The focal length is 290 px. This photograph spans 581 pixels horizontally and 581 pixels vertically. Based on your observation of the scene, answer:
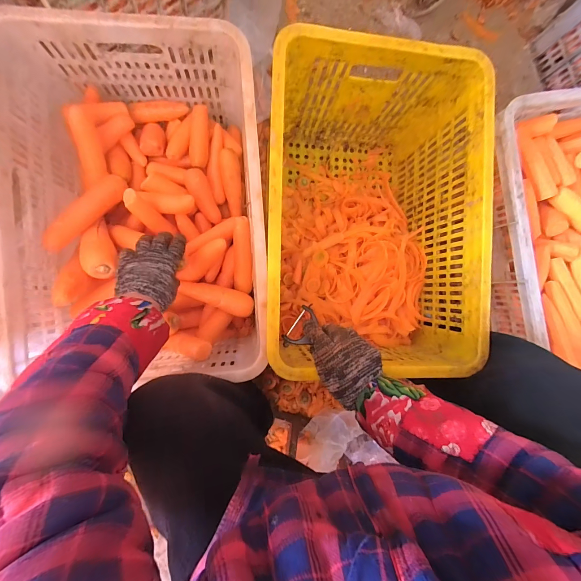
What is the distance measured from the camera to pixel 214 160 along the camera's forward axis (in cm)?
57.2

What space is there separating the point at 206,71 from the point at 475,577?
0.673m

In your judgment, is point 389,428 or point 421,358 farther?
point 421,358

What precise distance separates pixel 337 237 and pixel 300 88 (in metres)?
0.290

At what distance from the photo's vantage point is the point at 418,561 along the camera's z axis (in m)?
0.138

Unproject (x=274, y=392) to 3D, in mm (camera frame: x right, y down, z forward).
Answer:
(-40, 255, 713)

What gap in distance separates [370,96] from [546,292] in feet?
1.655

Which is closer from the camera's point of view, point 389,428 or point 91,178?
point 389,428

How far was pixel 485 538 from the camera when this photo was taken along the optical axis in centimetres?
16.6

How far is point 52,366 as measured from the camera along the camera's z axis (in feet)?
0.784

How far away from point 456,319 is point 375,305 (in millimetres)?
144

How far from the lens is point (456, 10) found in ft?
2.544

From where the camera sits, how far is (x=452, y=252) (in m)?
0.538

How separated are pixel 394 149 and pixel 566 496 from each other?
2.408 feet

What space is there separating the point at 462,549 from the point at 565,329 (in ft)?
1.788

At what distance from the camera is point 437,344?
56.4 centimetres

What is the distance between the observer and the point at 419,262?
2.036ft

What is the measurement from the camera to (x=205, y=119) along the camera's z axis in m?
0.547

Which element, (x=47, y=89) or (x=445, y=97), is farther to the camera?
(x=445, y=97)

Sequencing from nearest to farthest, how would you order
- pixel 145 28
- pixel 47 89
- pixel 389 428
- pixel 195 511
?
pixel 195 511 < pixel 389 428 < pixel 145 28 < pixel 47 89

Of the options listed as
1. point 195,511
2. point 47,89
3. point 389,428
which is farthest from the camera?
point 47,89

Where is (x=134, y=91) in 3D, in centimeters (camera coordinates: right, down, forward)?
(-28.6, -36.5, 52.5)

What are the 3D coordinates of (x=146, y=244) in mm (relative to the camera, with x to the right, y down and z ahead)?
(-225, -72, 449)
